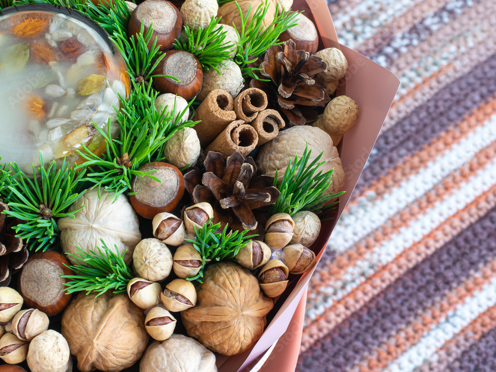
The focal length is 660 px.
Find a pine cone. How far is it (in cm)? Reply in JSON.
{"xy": [231, 189], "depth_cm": 26.9}
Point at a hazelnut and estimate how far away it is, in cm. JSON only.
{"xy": [45, 282], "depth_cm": 25.5}
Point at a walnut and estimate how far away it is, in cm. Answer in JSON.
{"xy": [228, 309], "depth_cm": 25.2}
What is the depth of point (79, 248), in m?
0.26
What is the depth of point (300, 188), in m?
0.27
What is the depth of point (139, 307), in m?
0.26
